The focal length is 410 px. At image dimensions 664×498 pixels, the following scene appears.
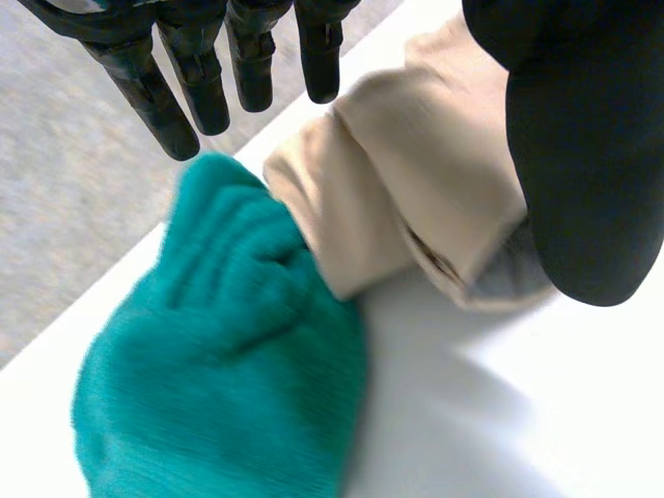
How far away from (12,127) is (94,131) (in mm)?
95

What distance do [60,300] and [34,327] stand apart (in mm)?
51

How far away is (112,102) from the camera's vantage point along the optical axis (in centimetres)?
59.2

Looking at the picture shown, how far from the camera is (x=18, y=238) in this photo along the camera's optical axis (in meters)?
0.566

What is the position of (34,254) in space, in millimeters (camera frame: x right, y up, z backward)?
(-430, -3, -581)

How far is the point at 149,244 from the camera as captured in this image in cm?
65.6

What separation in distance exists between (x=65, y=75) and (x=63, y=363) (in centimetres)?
38.9

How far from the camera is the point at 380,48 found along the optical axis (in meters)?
0.742

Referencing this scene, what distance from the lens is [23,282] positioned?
1.908ft

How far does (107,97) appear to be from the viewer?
0.588m

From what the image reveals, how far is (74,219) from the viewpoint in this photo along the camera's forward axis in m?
0.599

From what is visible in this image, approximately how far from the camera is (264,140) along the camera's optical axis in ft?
2.304

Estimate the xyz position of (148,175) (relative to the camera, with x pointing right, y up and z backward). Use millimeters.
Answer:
(-291, 121, -642)

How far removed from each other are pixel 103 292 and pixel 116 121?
259 mm

